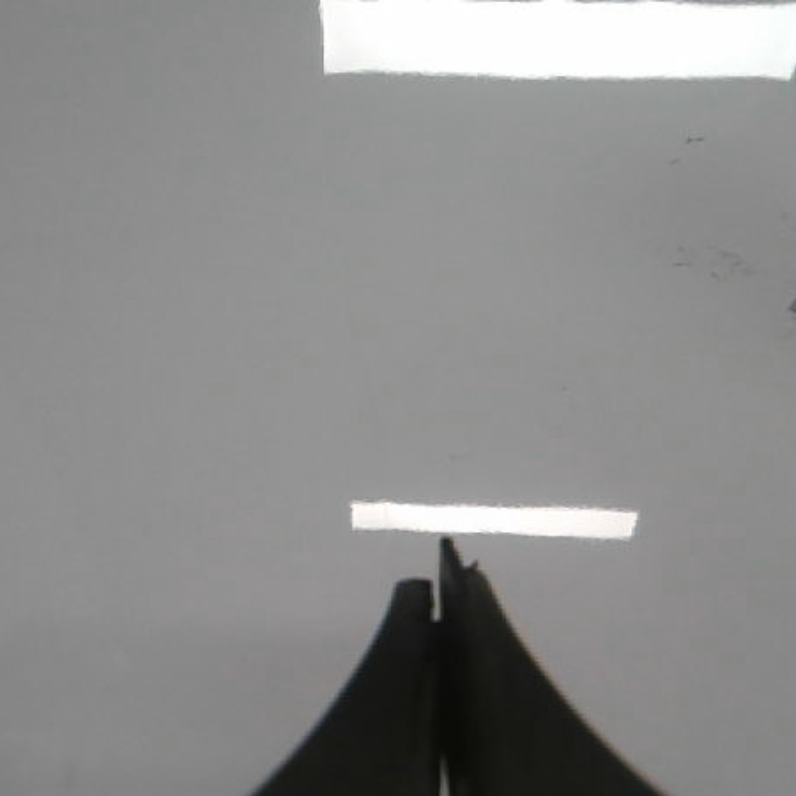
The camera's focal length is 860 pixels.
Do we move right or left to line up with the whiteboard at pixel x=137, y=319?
left

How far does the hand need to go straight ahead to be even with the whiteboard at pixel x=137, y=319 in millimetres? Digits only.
241

